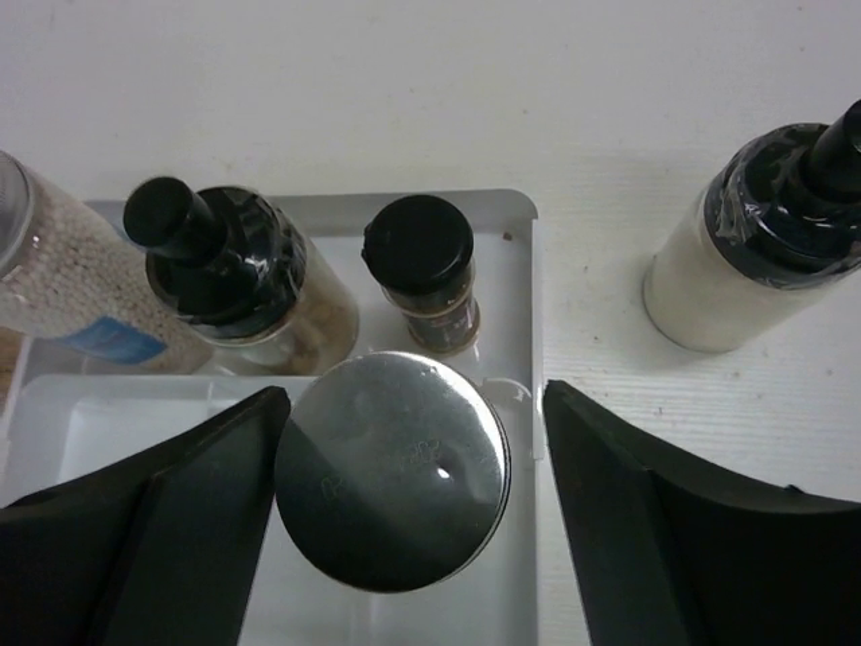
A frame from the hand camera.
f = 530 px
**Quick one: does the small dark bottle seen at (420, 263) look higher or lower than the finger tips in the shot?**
higher

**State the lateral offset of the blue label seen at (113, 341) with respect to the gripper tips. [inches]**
left by 5.5 inches

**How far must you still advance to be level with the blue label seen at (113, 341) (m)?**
0.068 metres

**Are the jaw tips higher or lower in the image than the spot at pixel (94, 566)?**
higher

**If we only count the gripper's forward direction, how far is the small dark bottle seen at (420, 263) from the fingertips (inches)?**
2.4 inches

